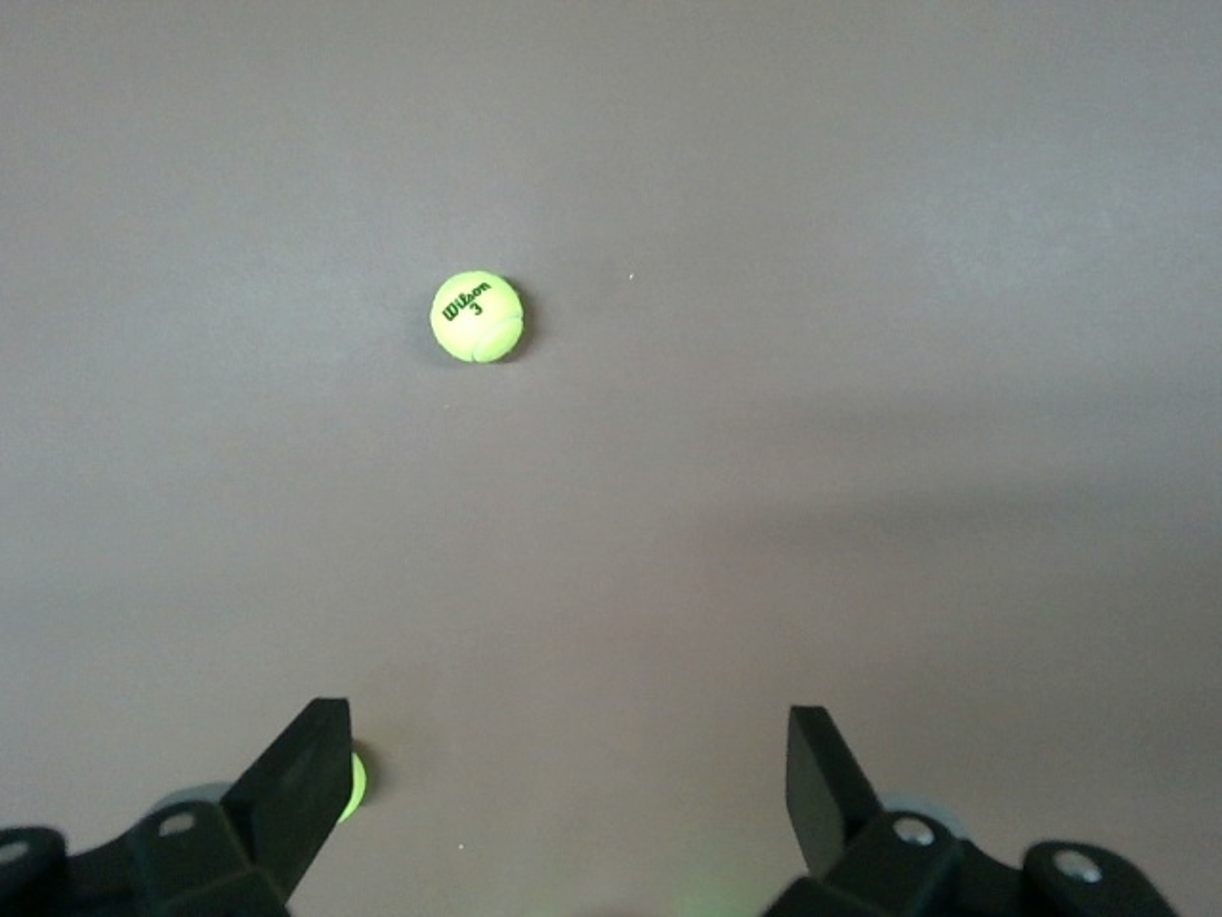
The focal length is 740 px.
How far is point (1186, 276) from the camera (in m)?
0.584
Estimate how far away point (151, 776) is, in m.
0.673
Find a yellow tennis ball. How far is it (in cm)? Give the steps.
Location: (478, 306)
Opposite edges: (430, 317), (522, 317)
Span in the image = 522 - 430 = 92 px
Actual span ≈ 6.8 cm
Depth = focal length × actual span / span in the image = 740 × 6.8 / 92 = 54.7 cm
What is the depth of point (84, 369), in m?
0.610
